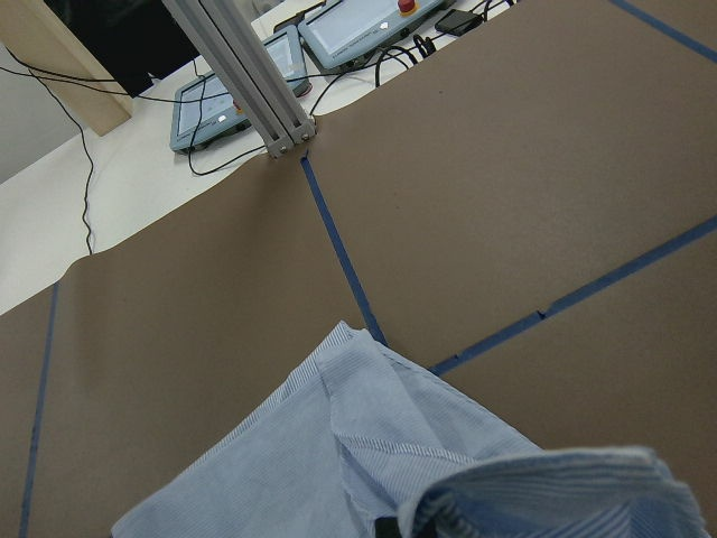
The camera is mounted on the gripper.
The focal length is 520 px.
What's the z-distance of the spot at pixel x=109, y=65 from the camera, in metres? About 1.277 m.
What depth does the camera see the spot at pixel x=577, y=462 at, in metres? About 0.218 m.
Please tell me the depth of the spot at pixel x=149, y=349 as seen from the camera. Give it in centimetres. About 57.2 cm.
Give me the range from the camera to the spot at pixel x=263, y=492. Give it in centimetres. About 40.7 cm.
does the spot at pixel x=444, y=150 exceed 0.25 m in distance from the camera Yes.
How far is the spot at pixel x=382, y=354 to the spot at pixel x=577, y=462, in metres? About 0.225 m.
